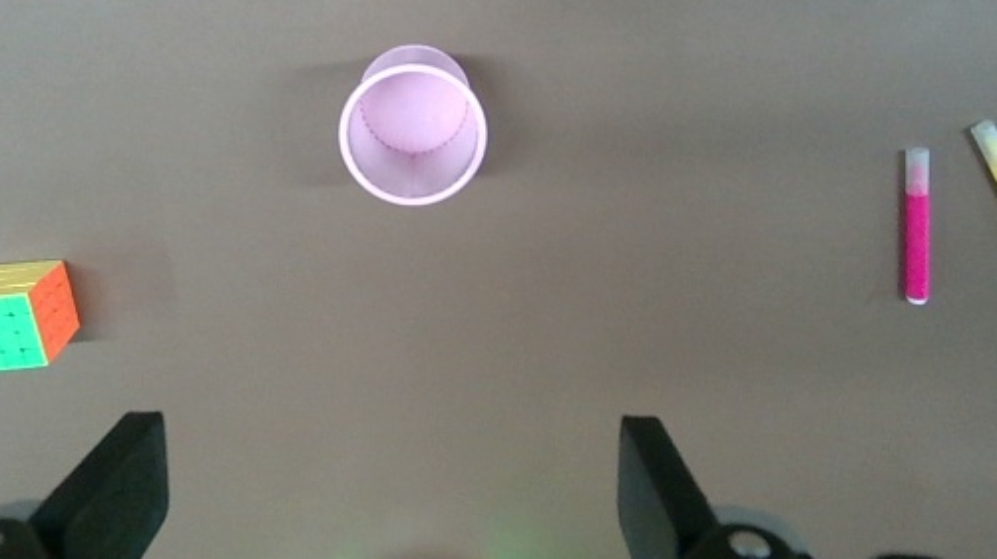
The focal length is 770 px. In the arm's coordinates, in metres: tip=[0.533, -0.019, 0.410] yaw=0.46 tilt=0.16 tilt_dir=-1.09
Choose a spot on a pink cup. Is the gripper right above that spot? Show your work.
Pink cup: pixel (410, 126)
Where the gripper would land: (424, 122)
Offset right in the picture ≈ -0.010 m
Offset up in the picture ≈ -0.003 m
Picture right, in the arm's axes = (cos(yaw), sin(yaw)) = (cos(0.46), sin(0.46)) = (0.896, 0.444)
Picture up, in the arm's axes = (-sin(yaw), cos(yaw)) = (-0.444, 0.896)
Move = offset right × picture right + offset up × picture up = -0.010 × (0.896, 0.444) + (-0.003) × (-0.444, 0.896) = (-0.008, -0.007) m
New position = tip + move = (0.533, -0.019) + (-0.008, -0.007) = (0.525, -0.026) m
Distance to move = √((-0.008)² + (-0.007)²) = 0.011 m
Lined up (within 0.02 m)? 0.011 < 0.02, so yes
